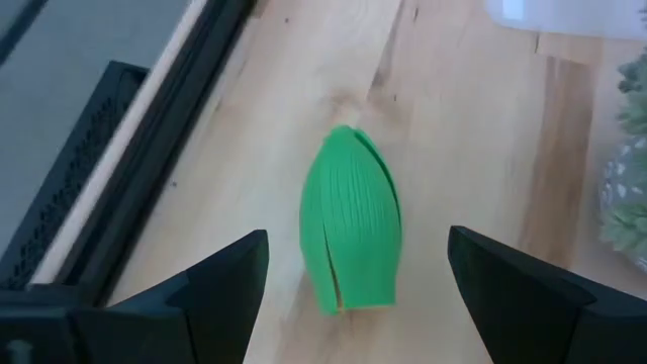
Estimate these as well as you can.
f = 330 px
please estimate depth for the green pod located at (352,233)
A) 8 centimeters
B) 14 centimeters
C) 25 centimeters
B
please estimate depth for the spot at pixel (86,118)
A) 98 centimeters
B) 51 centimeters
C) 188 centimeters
B
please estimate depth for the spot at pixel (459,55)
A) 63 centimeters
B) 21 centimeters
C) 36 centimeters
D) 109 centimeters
B
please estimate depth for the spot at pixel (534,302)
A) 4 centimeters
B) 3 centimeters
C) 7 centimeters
C
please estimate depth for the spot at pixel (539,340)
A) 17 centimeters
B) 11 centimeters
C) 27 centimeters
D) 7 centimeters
D
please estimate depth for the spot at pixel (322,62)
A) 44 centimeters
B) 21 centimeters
B
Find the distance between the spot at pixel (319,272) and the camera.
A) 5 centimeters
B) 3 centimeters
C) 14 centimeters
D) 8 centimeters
C
